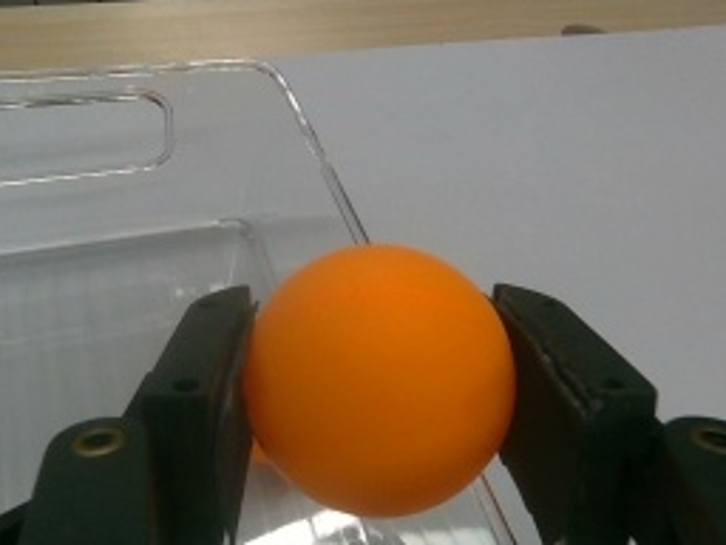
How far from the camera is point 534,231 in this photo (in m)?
0.302

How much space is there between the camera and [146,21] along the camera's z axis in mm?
378

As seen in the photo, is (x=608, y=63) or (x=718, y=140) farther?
(x=608, y=63)

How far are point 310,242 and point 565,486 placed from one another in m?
0.207

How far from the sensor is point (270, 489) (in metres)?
0.196

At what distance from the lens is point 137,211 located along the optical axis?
255 mm

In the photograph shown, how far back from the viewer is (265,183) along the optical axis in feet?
0.924

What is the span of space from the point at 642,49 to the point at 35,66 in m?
0.387

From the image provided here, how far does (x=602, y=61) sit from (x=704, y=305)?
19.4 cm

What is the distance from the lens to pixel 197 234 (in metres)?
0.254

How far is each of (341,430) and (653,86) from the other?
409 millimetres

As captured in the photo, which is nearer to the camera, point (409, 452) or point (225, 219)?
point (409, 452)

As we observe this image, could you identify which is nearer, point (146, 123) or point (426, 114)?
point (146, 123)

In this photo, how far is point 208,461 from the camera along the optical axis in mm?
64

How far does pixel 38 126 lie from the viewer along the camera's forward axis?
0.893 feet

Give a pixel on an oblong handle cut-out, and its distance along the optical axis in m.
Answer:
(26, 137), 0.267 m

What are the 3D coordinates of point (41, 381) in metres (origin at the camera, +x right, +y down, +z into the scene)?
(-0.110, 0.037, 0.200)

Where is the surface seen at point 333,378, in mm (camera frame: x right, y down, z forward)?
(-4, 12, 70)
